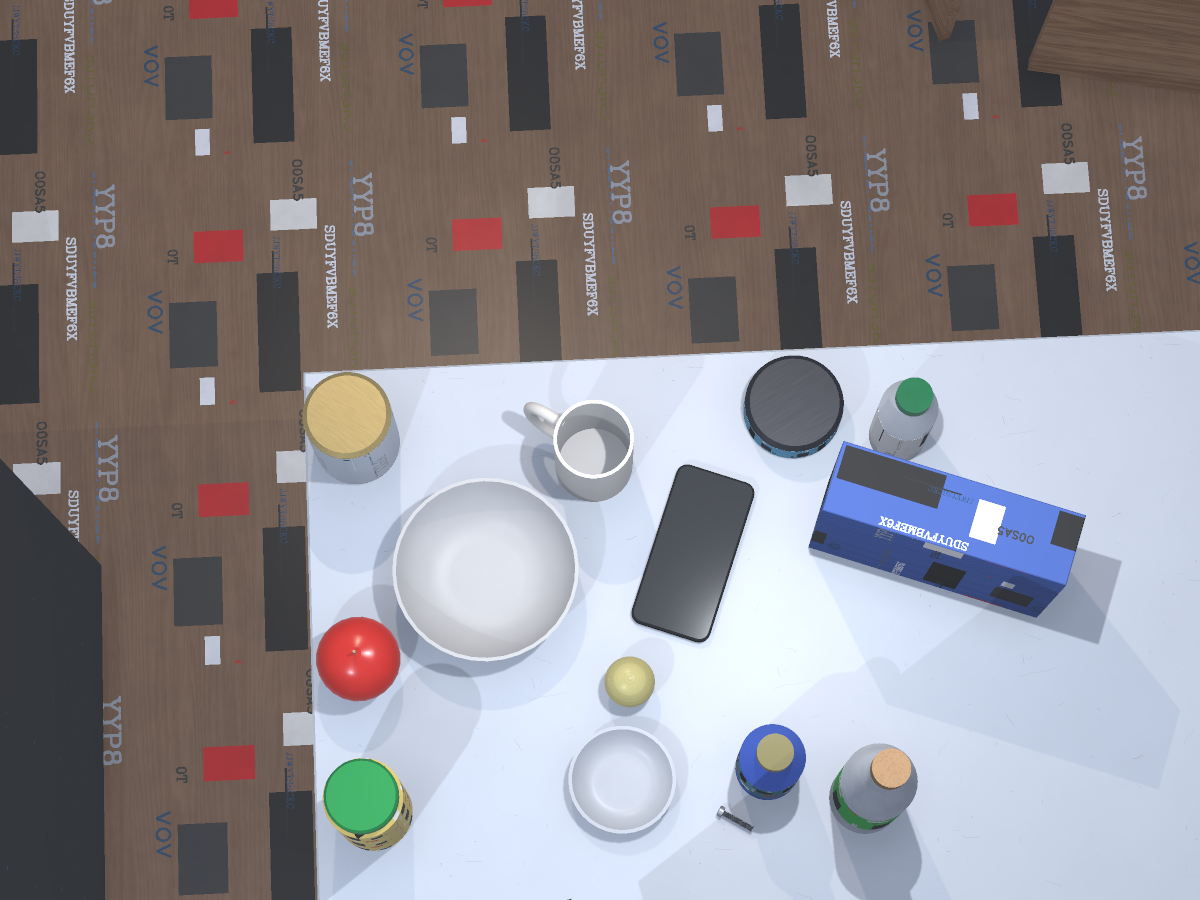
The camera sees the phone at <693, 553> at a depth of 8 ft.
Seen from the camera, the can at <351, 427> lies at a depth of 8 ft.
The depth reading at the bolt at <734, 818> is 8 ft.
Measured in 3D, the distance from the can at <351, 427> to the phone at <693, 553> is 1 ft.
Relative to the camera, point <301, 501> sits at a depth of 11 ft.
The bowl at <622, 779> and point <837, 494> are 1 ft apart.
